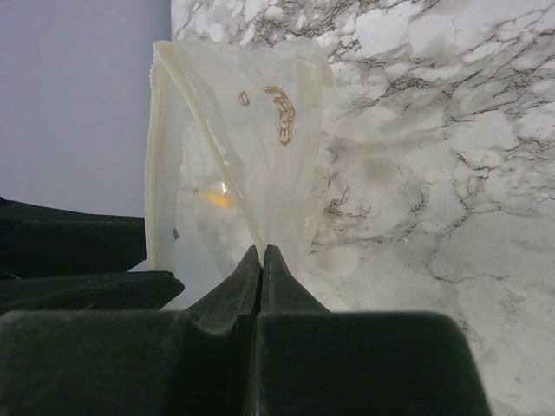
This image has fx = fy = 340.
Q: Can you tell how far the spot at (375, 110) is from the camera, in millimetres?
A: 308 millimetres
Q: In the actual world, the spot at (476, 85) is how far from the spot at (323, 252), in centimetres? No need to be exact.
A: 21 centimetres
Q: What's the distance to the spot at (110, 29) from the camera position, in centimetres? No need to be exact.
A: 61 centimetres
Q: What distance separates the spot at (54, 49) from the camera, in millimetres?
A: 564 millimetres
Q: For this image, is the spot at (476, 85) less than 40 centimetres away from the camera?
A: yes
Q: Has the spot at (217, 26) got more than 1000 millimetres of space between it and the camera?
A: no
